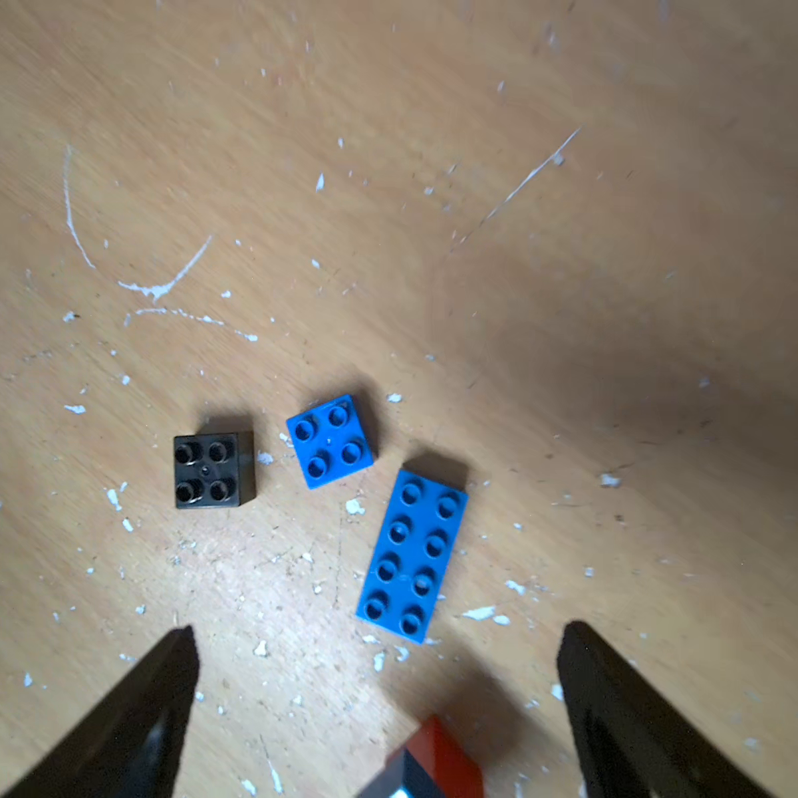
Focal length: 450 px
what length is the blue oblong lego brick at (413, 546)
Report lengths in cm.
6.3
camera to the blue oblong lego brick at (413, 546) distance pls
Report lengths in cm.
19.2
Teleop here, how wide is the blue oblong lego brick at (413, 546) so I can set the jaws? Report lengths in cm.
3.2
